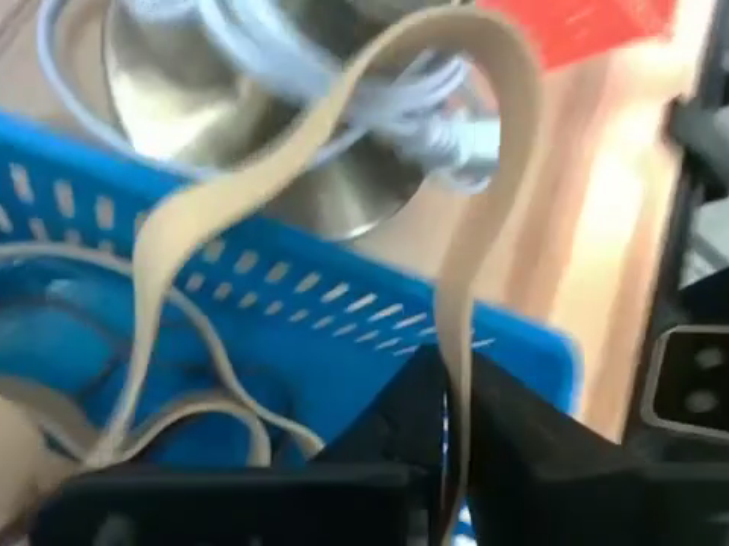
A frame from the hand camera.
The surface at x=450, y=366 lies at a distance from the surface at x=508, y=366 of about 0.049 metres.
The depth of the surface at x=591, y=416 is 0.196 metres.
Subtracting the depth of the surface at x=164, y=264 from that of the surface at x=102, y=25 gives 0.043 metres.
